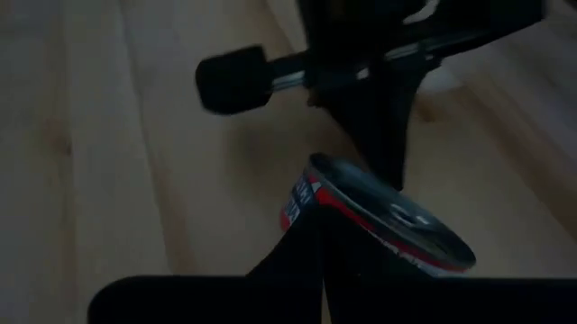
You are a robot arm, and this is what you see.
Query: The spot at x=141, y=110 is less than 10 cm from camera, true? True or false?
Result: false
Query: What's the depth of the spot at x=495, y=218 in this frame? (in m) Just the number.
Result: 0.195
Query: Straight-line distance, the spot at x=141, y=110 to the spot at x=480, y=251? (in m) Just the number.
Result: 0.248
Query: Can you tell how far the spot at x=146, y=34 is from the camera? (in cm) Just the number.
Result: 25.1
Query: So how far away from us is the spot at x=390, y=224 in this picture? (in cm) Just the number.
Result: 11.0
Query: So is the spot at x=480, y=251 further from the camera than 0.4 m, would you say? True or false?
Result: false
